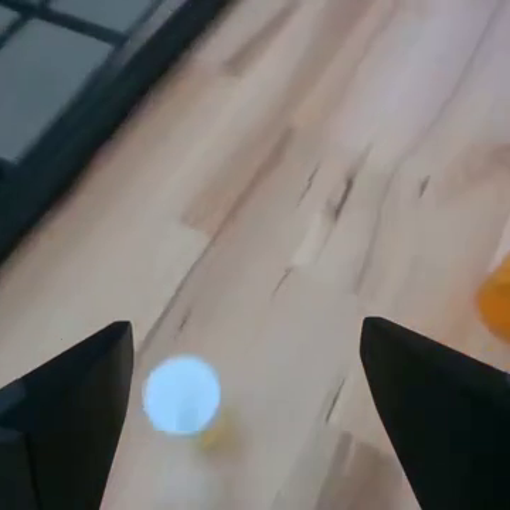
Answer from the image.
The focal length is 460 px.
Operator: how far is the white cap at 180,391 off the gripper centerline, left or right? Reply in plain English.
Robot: I need to move sideways to line up with the white cap at 180,391, and the move is 0.018 m left.
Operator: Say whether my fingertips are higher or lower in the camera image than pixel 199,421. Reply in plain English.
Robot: In the camera image, the fingertips appear higher than pixel 199,421.
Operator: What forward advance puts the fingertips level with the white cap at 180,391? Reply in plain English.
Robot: Moving straight along its axis, the tool tip reaches the level of the white cap at 180,391 after 0.033 m.
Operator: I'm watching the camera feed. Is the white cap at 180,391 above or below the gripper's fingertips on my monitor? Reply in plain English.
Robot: The white cap at 180,391 appears below the gripper's fingertips in the image.
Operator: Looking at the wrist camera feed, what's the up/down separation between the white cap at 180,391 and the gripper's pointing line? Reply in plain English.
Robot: The up/down move of the end effector in its own frame that lines it up with the white cap at 180,391 is 0.039 m down.
